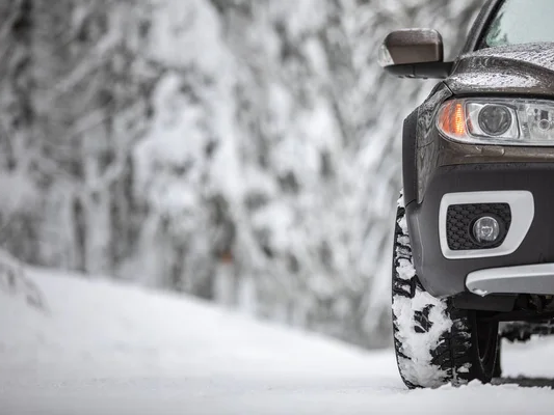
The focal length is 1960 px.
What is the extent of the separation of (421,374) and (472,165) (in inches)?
43.1

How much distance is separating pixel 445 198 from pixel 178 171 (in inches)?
913

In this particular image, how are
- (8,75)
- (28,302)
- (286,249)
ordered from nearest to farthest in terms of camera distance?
(28,302), (8,75), (286,249)

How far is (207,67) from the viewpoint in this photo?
99.5 ft

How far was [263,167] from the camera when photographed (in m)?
32.0

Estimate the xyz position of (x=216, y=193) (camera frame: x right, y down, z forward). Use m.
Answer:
(-0.90, -0.21, 29.26)

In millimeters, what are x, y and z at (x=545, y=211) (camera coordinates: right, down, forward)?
(794, 11, 5801)

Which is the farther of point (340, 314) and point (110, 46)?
point (340, 314)

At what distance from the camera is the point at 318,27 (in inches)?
1319

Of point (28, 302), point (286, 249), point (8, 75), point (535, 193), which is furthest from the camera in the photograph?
point (286, 249)

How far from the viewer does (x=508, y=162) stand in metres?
5.95

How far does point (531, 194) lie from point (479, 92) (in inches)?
21.4

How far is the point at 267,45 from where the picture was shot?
32.7 meters

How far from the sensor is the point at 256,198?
1228 inches

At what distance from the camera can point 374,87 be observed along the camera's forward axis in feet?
98.8

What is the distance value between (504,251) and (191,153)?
23.6m

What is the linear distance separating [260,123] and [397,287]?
84.0 feet

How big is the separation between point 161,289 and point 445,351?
2331 cm

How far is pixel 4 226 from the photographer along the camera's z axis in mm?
27670

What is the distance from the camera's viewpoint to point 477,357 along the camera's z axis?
6.91 meters

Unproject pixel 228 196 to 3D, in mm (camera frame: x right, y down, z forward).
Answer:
(-733, -164, 29356)

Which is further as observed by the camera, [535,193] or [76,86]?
[76,86]

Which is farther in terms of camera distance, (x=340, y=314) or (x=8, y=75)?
(x=340, y=314)
